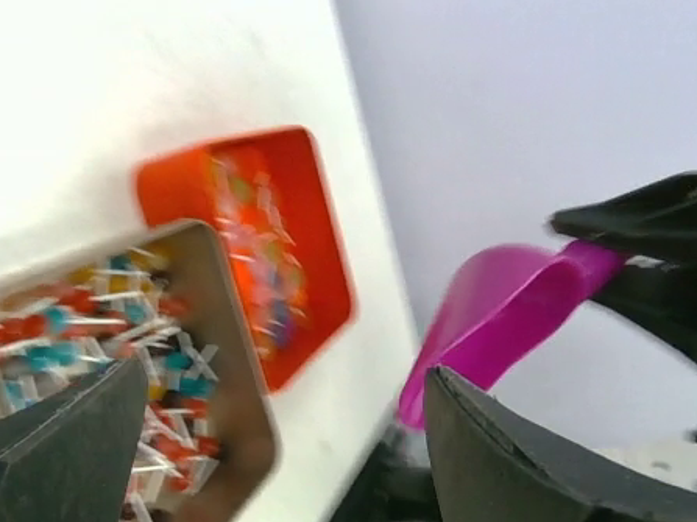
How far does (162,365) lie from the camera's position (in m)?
0.403

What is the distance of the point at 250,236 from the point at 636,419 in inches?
25.69

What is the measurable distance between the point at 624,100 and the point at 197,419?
0.641 meters

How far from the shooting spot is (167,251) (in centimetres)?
41.0

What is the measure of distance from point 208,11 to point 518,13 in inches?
16.86

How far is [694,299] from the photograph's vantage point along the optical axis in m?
0.321

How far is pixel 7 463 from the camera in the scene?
7.9 cm

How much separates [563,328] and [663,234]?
2.005 ft

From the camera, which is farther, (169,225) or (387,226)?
(387,226)

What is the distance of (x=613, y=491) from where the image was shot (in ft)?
0.245

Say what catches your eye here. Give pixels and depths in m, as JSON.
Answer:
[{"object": "scoop", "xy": [509, 317], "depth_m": 0.291}]

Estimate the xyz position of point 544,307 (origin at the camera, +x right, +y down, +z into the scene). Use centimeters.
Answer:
(9.1, 2.2, 29.2)

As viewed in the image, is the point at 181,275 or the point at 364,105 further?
the point at 364,105

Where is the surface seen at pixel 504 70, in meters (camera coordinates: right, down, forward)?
(0.197, -0.241, 0.813)

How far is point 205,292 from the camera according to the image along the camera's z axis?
0.412 m

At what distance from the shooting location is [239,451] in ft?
1.429

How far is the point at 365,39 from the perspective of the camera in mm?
862

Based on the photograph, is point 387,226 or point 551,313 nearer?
point 551,313
